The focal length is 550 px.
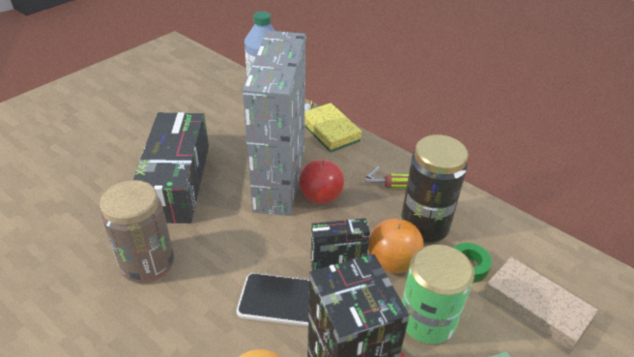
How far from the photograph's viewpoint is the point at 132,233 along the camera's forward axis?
0.66 meters

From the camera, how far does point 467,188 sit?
35.02 inches

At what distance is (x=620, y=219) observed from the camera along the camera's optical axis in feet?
6.61

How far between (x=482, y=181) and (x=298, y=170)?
1.45 metres

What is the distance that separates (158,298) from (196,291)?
0.05 meters

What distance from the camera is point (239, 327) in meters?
0.68

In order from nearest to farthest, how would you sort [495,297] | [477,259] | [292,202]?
[495,297] → [477,259] → [292,202]

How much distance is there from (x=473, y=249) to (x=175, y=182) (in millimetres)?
432

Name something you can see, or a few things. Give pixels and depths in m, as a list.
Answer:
- can [436,292]: 0.600 m
- jar [434,186]: 0.718 m
- box [540,302]: 0.695 m

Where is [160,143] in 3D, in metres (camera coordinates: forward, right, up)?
(0.843, -0.237, 0.053)

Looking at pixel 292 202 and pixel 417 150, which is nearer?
pixel 417 150

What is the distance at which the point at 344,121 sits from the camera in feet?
3.21

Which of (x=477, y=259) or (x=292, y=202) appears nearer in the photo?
(x=477, y=259)

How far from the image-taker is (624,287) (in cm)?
74.2

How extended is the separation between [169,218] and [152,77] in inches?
16.41

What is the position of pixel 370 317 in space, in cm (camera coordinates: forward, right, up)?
(46.9, 4.7, -12.1)

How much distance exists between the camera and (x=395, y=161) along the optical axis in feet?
3.08

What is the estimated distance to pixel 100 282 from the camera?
73.3 cm
